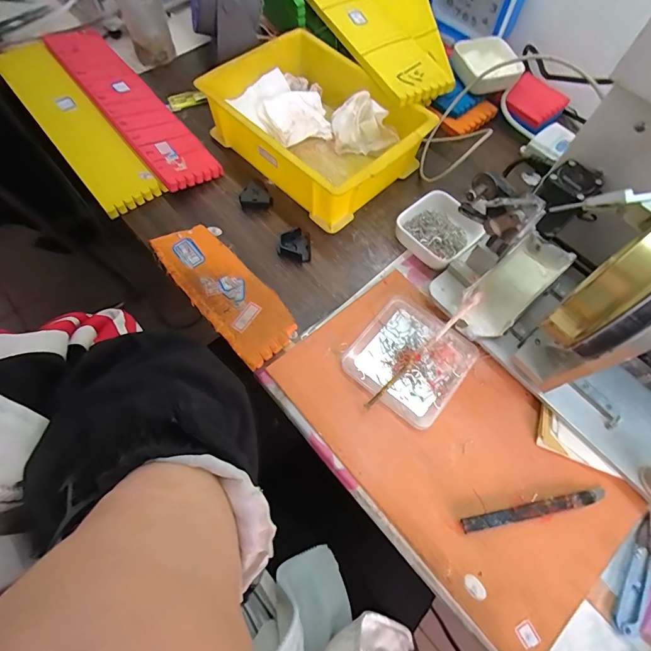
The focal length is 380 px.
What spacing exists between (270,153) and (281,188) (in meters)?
0.04

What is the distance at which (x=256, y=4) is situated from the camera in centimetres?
49.6

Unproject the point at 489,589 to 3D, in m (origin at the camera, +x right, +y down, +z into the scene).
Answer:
(0.134, 0.215, 0.310)

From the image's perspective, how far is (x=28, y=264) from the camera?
107.6 cm

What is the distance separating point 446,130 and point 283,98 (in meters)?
0.23

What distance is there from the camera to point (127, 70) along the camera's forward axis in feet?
1.85

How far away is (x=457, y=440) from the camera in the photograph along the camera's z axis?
1.177 ft

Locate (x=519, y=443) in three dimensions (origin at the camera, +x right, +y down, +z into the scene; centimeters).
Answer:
(18.3, 11.2, 36.0)

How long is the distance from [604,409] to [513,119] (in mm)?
414

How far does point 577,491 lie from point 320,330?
281 millimetres

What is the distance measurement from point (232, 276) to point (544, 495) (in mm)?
370

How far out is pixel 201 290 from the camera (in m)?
0.41

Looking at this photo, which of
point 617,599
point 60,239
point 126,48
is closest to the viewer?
point 617,599

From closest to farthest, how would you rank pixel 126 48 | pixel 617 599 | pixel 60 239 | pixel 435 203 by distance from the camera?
pixel 617 599 → pixel 435 203 → pixel 126 48 → pixel 60 239

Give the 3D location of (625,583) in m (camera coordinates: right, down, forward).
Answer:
(0.248, 0.213, 0.315)

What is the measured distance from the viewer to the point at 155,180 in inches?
18.44

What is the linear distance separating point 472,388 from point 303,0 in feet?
1.82

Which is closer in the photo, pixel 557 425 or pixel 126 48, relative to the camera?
pixel 557 425

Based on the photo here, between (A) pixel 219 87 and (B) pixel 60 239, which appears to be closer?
(A) pixel 219 87

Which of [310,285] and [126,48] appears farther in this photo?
[126,48]

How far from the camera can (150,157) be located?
46.9 centimetres

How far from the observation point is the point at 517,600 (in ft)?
1.01

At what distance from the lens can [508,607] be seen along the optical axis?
0.31 metres
